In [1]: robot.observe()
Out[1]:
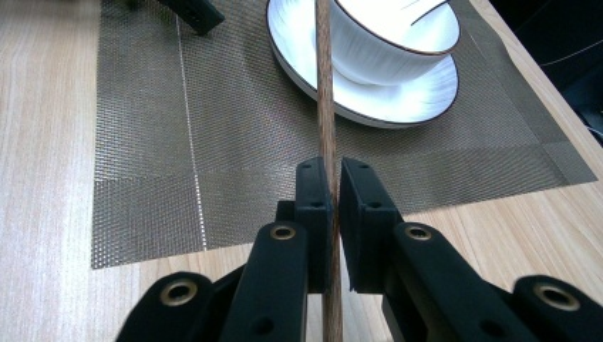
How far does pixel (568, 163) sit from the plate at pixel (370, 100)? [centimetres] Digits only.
23.5
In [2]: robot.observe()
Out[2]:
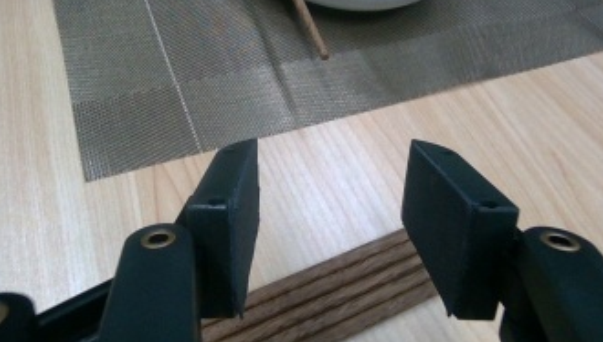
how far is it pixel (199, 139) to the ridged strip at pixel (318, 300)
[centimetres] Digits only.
10.1
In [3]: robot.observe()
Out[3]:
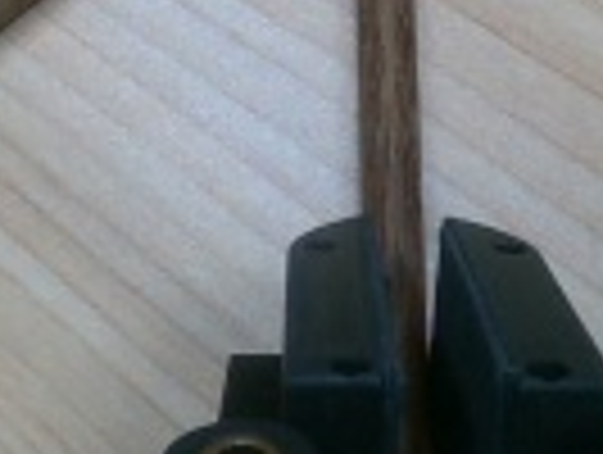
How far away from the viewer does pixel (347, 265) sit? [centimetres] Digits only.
9.1
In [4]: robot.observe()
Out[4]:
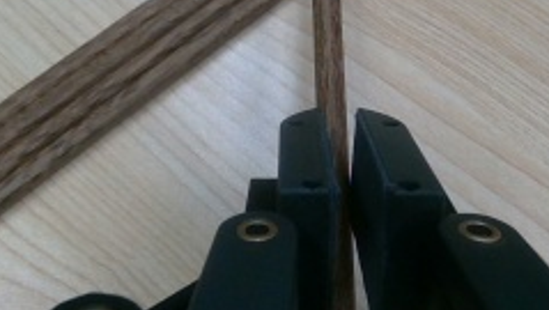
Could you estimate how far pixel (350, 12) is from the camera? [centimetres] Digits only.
16.6
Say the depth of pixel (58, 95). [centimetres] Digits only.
13.8
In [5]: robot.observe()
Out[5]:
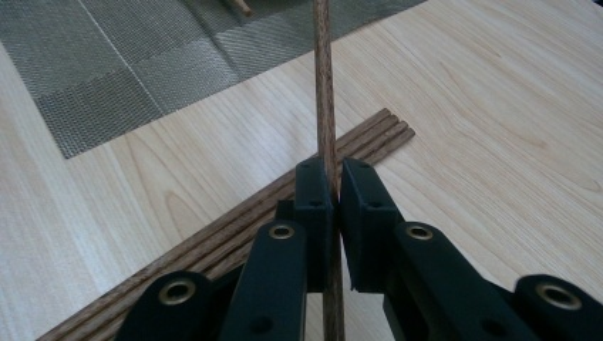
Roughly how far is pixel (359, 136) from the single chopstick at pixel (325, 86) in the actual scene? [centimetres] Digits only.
7.5
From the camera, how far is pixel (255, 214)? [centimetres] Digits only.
15.8
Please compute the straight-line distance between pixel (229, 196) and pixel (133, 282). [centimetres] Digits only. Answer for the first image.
7.0
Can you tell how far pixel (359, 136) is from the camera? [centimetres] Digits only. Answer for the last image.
19.3
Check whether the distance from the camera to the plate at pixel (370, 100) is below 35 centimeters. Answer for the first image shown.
Yes
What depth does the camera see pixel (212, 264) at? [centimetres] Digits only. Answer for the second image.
7.6
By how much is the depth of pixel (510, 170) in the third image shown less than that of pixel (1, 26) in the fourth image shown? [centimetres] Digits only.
2.8
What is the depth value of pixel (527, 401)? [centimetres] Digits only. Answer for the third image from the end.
7.4
